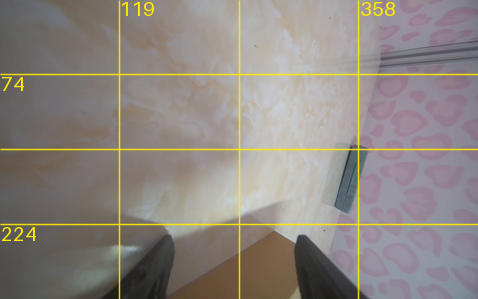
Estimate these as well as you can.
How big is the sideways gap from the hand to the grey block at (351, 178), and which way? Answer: right: 299 mm
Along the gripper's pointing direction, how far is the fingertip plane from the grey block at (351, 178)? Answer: 275 mm
